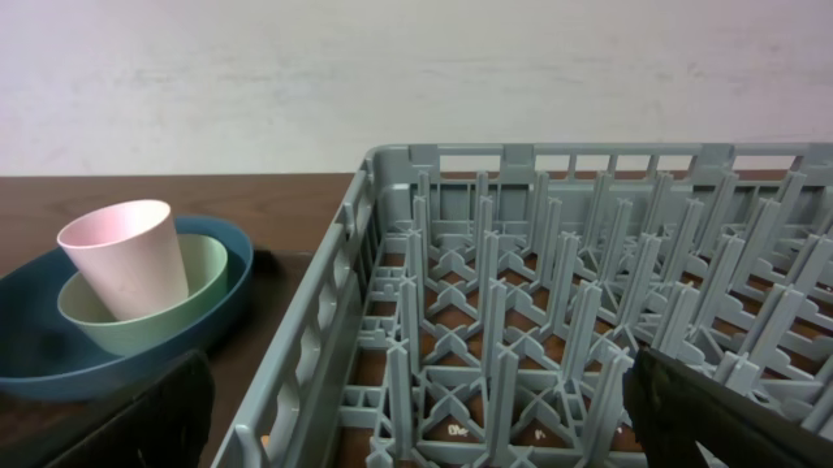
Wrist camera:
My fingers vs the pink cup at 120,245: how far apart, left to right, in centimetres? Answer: 20.5 cm left
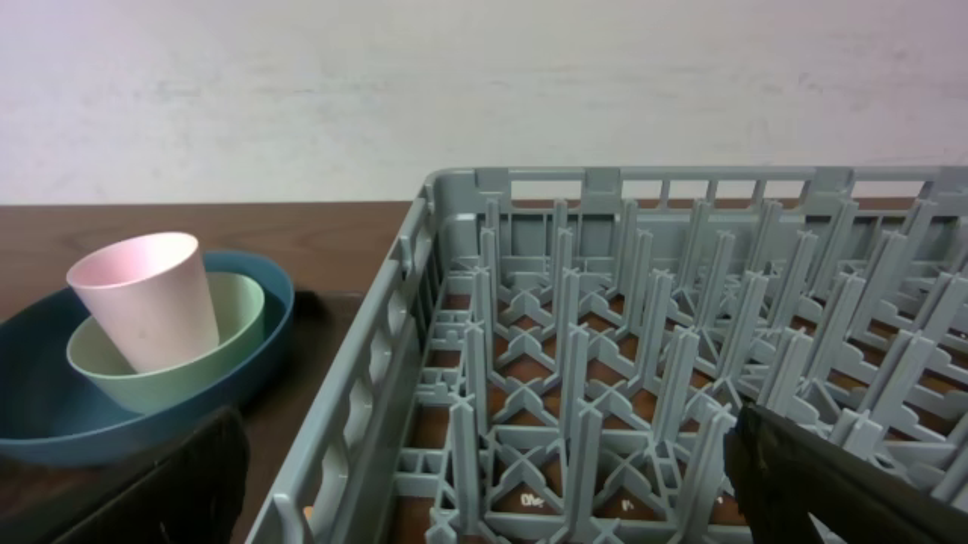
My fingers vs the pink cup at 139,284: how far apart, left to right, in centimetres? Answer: 20.5 cm left
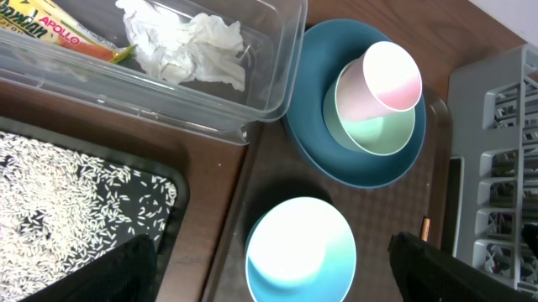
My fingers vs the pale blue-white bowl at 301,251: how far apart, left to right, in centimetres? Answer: 3.5 cm right
